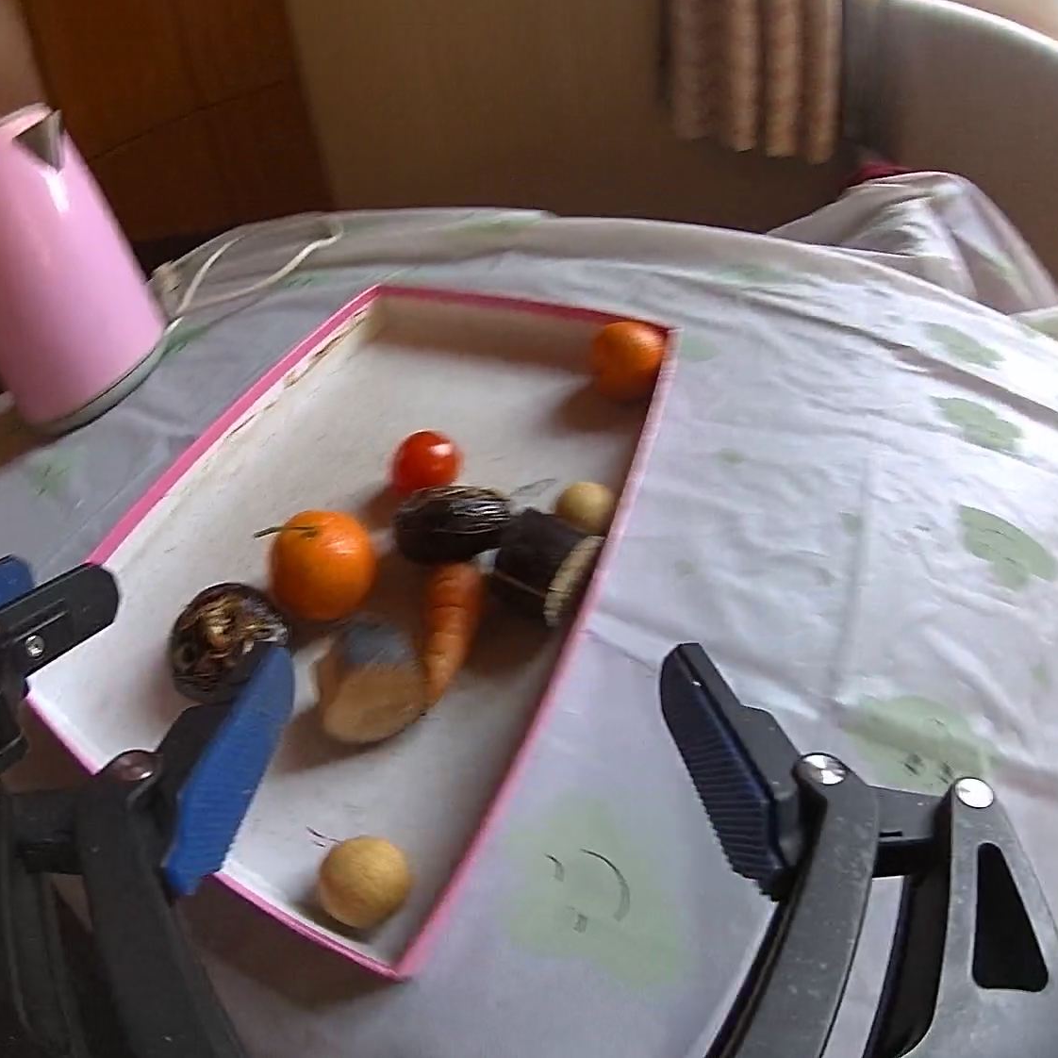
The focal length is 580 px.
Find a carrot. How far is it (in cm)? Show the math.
Pixel: (456, 588)
Opposite edges: (447, 688), (457, 563)
Size in the image = √((457 - 447)² + (688 - 563)²) = 125 px
Physical size ≈ 4.3 cm
Depth = focal length · physical size / size in the image = 580 · 4.3 / 125 = 20.0 cm
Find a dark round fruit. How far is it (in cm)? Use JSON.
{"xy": [221, 631], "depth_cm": 17.8}
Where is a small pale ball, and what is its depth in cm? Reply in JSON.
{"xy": [362, 878], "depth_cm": 12.2}
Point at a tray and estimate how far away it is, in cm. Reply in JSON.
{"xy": [492, 371], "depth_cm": 31.2}
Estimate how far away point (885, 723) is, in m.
0.15
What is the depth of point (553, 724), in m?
0.17
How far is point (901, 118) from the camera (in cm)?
59.9
